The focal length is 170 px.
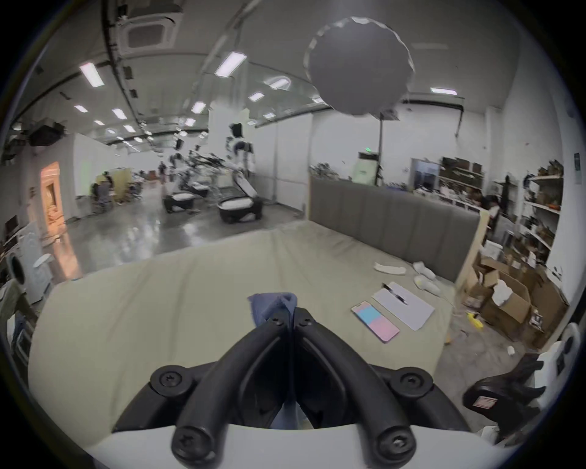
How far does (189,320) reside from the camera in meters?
0.438

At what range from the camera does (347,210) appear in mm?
1070

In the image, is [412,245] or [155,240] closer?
[412,245]

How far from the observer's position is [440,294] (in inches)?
21.20

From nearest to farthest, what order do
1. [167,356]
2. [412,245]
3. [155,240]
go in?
[167,356] → [412,245] → [155,240]

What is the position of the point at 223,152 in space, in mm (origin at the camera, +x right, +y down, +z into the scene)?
(-2418, -2865, 5251)

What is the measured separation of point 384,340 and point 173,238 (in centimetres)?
266.0

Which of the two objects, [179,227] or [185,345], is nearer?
[185,345]

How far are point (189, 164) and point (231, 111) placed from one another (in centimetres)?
332.3

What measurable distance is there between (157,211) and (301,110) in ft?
29.642

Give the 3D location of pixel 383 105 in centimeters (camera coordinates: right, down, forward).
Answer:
(64.7, -92.6, 89.9)

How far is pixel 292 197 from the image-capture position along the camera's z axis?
10.746ft

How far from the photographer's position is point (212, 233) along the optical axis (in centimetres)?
231.2

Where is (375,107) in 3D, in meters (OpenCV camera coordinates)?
(0.601, -0.934, 0.952)

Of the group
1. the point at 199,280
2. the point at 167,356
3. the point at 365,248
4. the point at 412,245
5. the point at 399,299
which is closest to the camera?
the point at 167,356

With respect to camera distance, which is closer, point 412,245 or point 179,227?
point 412,245

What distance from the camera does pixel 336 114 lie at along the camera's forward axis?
7.233 metres

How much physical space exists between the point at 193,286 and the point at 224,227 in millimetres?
2049

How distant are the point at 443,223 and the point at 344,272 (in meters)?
0.544

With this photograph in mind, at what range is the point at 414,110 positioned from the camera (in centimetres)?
460.4

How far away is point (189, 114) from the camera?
5.822 metres

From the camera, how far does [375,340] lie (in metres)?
0.407

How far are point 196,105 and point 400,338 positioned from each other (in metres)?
8.330
